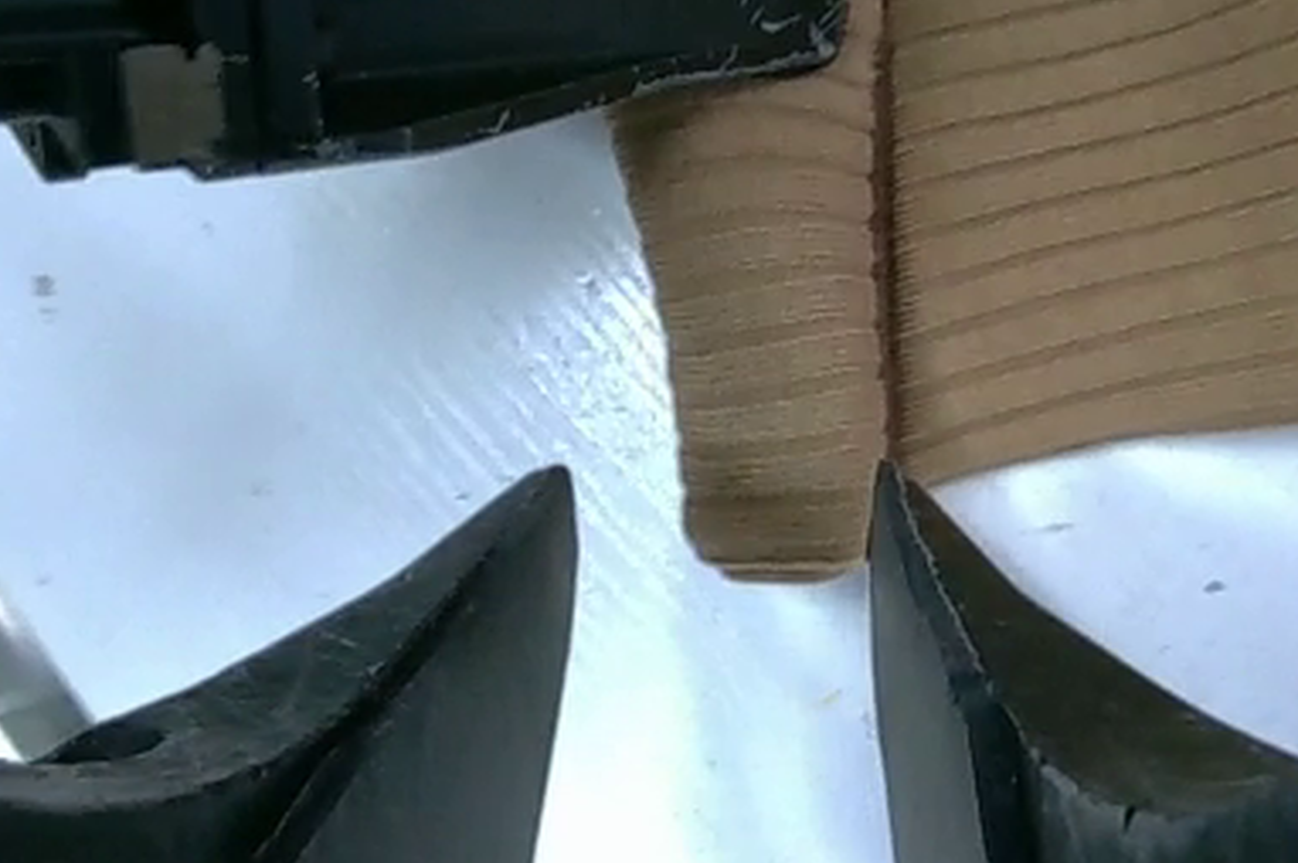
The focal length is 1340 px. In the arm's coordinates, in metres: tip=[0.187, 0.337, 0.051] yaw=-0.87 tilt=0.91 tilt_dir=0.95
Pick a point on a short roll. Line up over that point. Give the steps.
Short roll: at (783, 351)
Going straight down, the gripper lands at: (781, 487)
Offset right in the image ≈ 0.001 m
Offset up in the image ≈ 0.017 m
Image right, in the arm's axes = (cos(yaw), sin(yaw)) = (cos(-0.87), sin(-0.87)) = (0.645, -0.764)
Image up, in the arm's axes = (-sin(yaw), cos(yaw)) = (0.764, 0.645)
Move = offset right × image right + offset up × image up = 0.001 × (0.645, -0.764) + 0.017 × (0.764, 0.645) = (0.014, 0.010) m
New position = tip + move = (0.187, 0.337) + (0.014, 0.010) = (0.201, 0.347) m
Distance to move = √(0.014² + 0.010²) = 0.017 m
Lined up before moving (within 0.02 m)? 0.017 < 0.02, so yes
